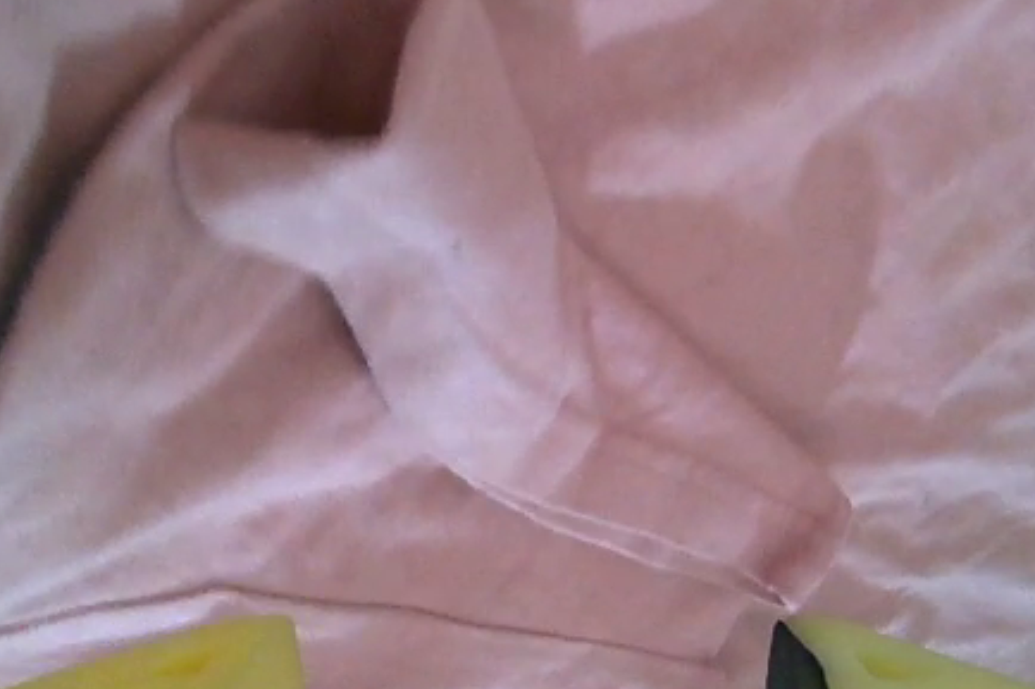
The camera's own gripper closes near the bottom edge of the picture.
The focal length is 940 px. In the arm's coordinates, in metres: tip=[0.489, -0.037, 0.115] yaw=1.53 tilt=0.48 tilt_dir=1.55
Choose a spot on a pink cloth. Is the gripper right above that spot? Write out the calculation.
Pink cloth: pixel (738, 129)
Spot straight below the gripper: (294, 315)
Offset right in the image: about 0.097 m
Offset up in the image: about 0.022 m
Image right, in the arm's axes = (cos(yaw), sin(yaw)) = (cos(1.53), sin(1.53)) = (0.041, 0.999)
Image up, in the arm's axes = (-sin(yaw), cos(yaw)) = (-0.999, 0.041)
Move = offset right * image right + offset up * image up = 0.097 * (0.041, 0.999) + 0.022 * (-0.999, 0.041) = (-0.018, 0.098) m
Goal = tip + move = (0.489, -0.037) + (-0.018, 0.098) = (0.471, 0.061) m
Length of the move = sqrt((-0.018)^2 + 0.098^2) = 0.100 m
Lined up (within 0.02 m)? 0.100 >= 0.02, so no
